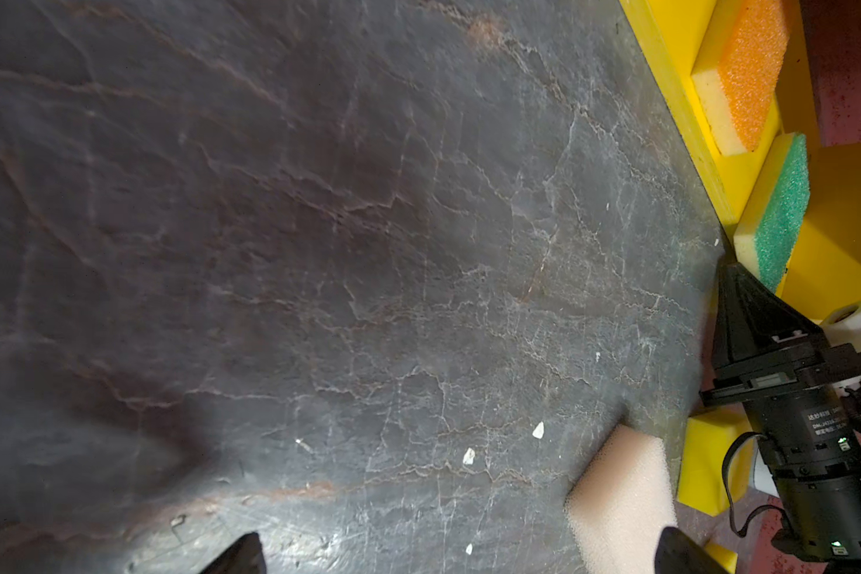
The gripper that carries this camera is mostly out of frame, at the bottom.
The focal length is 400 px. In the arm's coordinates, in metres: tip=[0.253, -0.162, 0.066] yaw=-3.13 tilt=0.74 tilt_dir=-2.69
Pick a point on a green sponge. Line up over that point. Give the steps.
Green sponge: pixel (780, 216)
Spot straight below the gripper: (348, 459)
Offset right in the picture ≈ 0.372 m
Offset up in the picture ≈ 0.094 m
Picture right, in the arm's axes = (cos(yaw), sin(yaw)) = (cos(-3.13), sin(-3.13)) = (-1.000, -0.012)
Picture up, in the arm's axes = (-sin(yaw), cos(yaw)) = (0.012, -1.000)
Move = offset right · picture right + offset up · picture up = 0.372 · (-1.000, -0.012) + 0.094 · (0.012, -1.000) = (-0.371, -0.098) m
Target = tip + move = (0.253, -0.162) + (-0.371, -0.098) = (-0.118, -0.260) m
Length of the move = √((-0.371)² + (-0.098)²) = 0.384 m
Lined up before the move (within 0.02 m)? 0.384 ≥ 0.02, so no
